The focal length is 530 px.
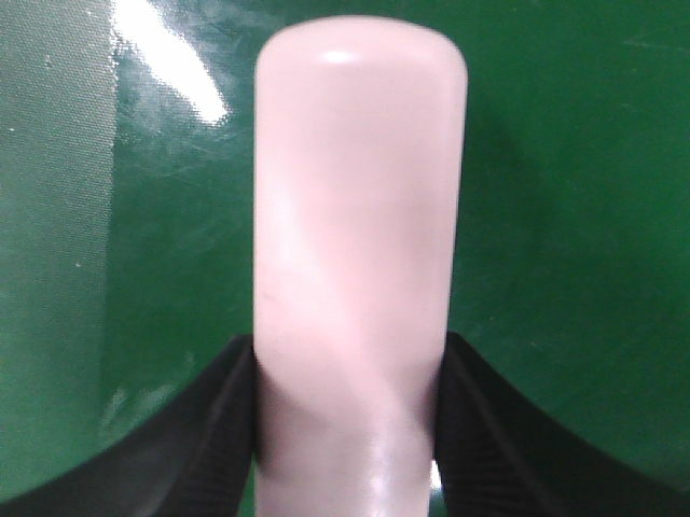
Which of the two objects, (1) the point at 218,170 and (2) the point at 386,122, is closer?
(2) the point at 386,122

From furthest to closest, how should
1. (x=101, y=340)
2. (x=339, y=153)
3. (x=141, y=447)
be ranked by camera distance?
(x=101, y=340), (x=339, y=153), (x=141, y=447)

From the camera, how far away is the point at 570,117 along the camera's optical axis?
20.8 cm

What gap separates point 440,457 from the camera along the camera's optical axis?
0.11 m

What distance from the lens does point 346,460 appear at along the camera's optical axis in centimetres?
9.9

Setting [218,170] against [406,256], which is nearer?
[406,256]

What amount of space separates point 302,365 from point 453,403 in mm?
29

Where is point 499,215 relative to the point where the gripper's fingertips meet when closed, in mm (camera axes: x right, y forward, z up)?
(63, 97, 41)

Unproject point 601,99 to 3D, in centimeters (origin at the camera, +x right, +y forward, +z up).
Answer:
(9.8, 20.6, 5.5)

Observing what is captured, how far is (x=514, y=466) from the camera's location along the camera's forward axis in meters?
0.07

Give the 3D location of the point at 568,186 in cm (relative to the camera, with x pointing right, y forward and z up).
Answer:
(8.9, 21.5, 2.2)

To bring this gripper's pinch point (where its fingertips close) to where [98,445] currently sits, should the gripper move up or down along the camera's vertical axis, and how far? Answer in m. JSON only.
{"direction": "down", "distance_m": 0.062}

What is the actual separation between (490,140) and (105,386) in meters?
0.19

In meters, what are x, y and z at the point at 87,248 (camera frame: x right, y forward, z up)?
(-0.105, 0.221, -0.002)

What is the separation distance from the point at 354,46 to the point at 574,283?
17.1 centimetres

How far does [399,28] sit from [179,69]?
0.431 feet

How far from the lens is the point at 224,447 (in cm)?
8.8

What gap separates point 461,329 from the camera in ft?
0.76

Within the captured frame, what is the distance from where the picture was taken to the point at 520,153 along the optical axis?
0.694 feet

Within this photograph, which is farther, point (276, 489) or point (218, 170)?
point (218, 170)

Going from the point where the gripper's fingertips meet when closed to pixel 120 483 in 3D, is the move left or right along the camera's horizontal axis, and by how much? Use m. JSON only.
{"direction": "left", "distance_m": 0.028}

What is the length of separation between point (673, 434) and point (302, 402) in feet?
0.76

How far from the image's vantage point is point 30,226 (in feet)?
0.72

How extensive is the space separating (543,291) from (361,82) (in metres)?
0.16

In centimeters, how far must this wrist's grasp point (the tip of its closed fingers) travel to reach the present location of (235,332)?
12.0

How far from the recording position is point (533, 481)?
66 mm

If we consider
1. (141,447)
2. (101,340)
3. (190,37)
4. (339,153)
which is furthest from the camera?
(101,340)
